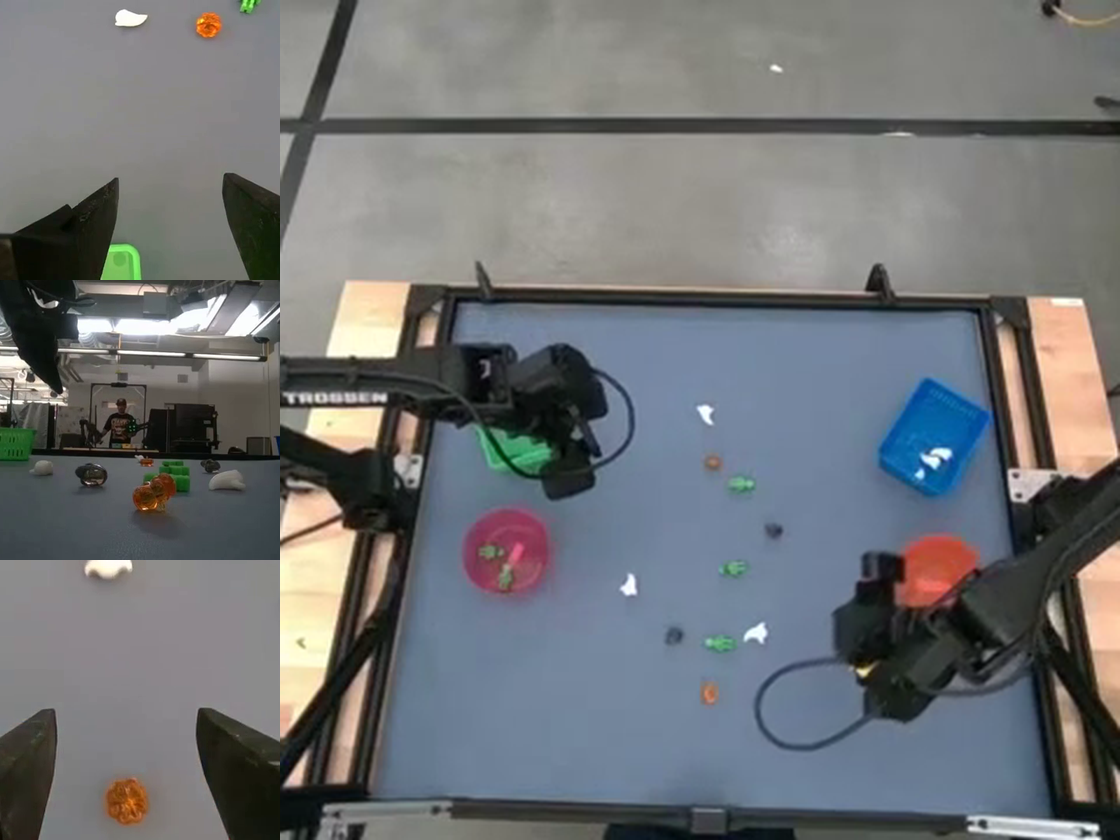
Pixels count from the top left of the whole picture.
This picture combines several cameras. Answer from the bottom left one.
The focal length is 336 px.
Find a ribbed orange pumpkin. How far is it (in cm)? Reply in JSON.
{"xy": [127, 799], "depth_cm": 17.0}
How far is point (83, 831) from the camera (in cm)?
17.4
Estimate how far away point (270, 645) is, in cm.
20.3
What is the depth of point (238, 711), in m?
0.194
